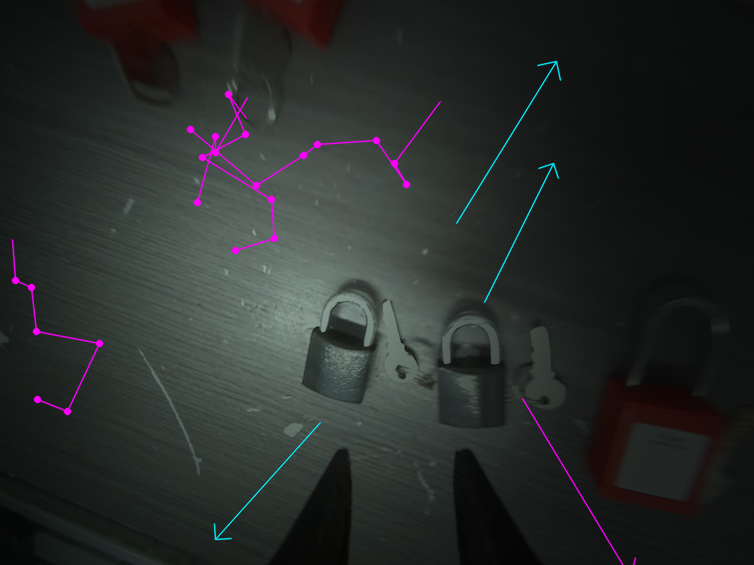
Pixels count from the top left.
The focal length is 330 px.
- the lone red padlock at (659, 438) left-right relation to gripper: right
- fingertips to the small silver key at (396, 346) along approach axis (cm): 7
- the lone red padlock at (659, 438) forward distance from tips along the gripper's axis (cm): 3
